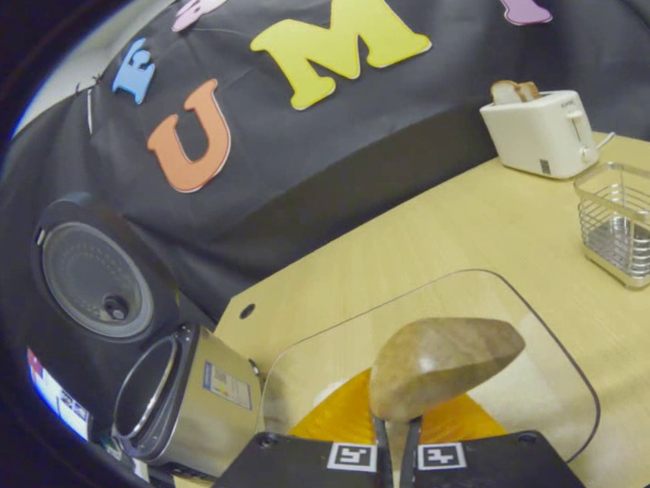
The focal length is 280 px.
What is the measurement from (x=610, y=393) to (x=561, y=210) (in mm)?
319

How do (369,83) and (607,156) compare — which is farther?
(369,83)

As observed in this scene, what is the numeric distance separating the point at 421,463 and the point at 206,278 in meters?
1.017

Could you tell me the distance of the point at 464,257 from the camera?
36.1 cm

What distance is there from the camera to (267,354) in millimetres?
443

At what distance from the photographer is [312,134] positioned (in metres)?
0.640

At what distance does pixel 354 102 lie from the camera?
57.9 cm

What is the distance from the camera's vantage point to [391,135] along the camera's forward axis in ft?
1.959

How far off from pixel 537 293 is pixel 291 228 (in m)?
0.646

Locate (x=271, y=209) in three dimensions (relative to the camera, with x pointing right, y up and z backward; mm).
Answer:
(-148, 109, -765)

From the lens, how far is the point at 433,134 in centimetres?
57.2

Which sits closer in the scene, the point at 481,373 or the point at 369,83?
the point at 481,373

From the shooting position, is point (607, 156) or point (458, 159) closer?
point (607, 156)

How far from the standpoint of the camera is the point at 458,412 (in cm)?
8.4

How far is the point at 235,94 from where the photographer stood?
0.632 meters

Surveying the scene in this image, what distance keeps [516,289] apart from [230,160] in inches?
29.10

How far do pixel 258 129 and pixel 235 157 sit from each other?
0.107 metres

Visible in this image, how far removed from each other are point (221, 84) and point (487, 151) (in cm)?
72.7

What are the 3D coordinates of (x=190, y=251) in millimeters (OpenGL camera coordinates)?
(-479, -16, -911)

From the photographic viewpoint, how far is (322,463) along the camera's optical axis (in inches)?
2.27

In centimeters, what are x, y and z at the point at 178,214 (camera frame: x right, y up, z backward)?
(-49.9, 12.1, -84.9)

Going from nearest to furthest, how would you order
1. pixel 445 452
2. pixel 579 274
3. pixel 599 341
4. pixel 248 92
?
1. pixel 445 452
2. pixel 599 341
3. pixel 579 274
4. pixel 248 92

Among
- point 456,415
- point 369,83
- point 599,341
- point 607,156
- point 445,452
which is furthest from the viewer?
point 369,83
